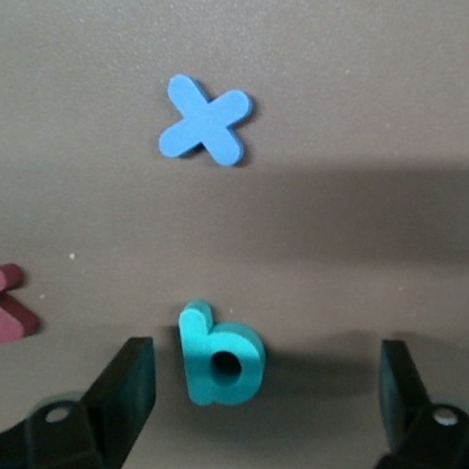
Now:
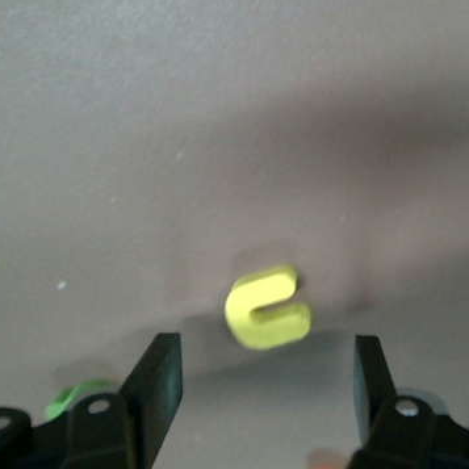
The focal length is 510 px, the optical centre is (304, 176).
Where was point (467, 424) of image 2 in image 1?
on the gripper
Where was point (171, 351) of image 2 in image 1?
on the gripper
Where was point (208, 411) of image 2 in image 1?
out of view
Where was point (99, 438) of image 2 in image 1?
on the gripper
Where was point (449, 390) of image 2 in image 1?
out of view
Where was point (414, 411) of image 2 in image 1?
on the gripper
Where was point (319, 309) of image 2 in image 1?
out of view
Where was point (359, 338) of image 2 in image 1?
on the gripper
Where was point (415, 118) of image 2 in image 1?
out of view
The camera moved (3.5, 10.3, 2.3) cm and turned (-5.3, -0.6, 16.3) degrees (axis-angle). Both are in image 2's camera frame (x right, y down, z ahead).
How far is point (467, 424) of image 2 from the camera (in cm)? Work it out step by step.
In image 1: it moves with the camera, so can't triangulate
Estimated depth: about 17.6 cm
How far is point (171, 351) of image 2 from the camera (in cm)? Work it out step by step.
In image 1: it moves with the camera, so can't triangulate
Estimated depth: about 14.7 cm
